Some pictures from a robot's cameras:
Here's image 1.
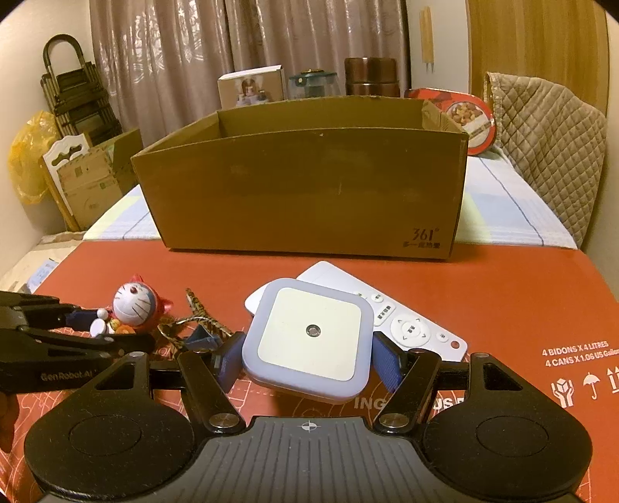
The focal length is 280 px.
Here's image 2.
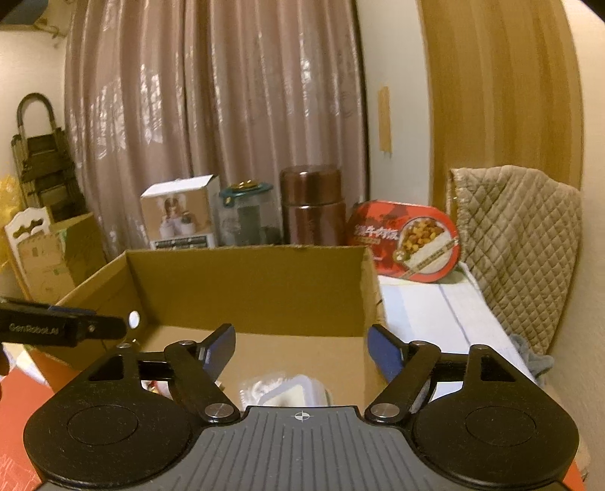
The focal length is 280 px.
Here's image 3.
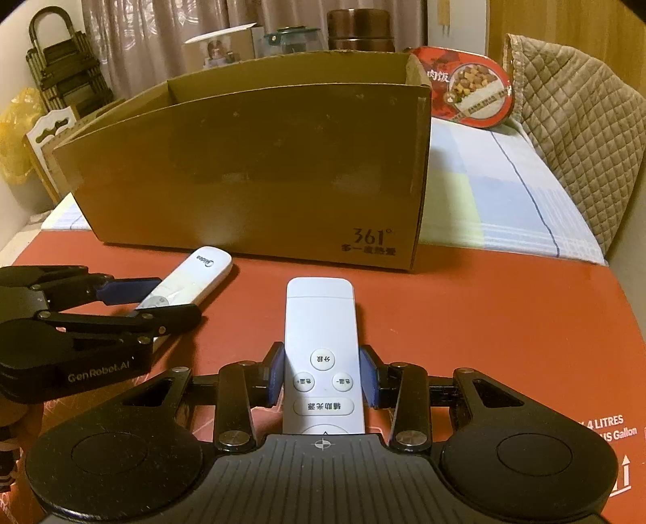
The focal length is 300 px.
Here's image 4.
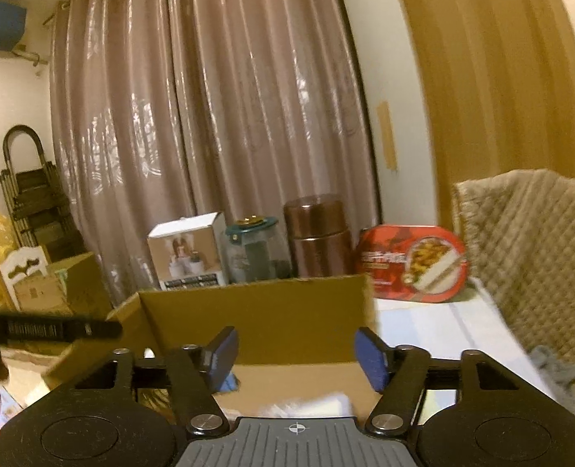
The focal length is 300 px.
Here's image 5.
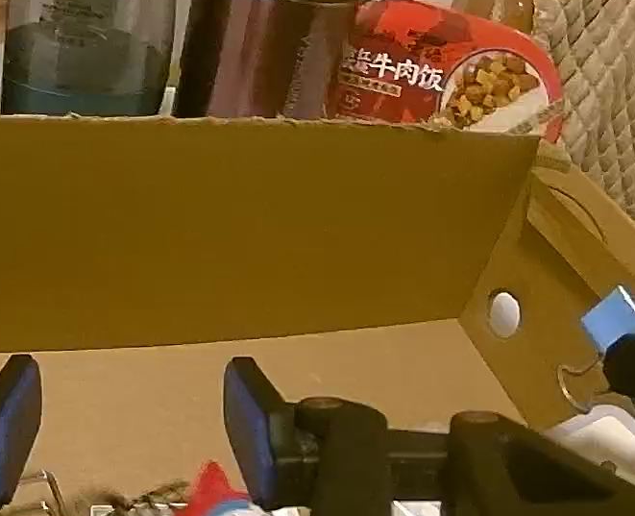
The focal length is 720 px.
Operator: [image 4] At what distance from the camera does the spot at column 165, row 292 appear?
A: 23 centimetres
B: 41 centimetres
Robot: B
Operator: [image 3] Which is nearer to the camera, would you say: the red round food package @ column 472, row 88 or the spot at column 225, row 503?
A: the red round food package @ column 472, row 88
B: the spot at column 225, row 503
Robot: B
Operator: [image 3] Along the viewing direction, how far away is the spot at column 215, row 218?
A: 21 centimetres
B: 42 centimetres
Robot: A
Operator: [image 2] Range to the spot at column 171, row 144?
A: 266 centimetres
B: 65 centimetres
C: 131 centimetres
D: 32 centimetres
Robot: C
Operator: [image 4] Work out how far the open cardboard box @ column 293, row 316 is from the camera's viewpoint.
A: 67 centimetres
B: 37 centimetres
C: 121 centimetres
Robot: B
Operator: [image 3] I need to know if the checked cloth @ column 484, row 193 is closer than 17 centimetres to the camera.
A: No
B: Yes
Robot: A
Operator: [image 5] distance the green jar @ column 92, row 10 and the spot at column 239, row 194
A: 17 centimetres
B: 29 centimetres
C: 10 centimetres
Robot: A
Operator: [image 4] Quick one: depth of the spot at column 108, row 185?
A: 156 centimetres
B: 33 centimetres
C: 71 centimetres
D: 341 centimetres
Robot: A
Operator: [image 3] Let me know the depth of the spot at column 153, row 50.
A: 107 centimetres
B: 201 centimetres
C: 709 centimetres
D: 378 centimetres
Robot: A
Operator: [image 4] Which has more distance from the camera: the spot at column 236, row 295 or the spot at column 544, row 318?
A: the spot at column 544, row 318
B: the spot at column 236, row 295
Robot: A
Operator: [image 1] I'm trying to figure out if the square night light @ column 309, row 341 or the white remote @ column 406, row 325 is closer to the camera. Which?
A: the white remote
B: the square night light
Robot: B
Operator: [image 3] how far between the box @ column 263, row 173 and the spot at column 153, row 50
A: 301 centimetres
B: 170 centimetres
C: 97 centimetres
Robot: B
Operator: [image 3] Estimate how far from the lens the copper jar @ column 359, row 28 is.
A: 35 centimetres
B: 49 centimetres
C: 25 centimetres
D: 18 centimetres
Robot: A
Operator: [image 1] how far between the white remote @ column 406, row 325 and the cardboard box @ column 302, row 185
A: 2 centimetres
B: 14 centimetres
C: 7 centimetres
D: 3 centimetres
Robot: B
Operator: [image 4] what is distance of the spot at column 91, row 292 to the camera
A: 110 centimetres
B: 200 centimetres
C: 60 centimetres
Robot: A
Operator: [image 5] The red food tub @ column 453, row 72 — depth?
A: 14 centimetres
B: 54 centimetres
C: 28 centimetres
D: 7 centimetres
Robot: B
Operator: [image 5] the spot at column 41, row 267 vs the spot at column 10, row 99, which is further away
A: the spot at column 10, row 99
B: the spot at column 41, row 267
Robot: A
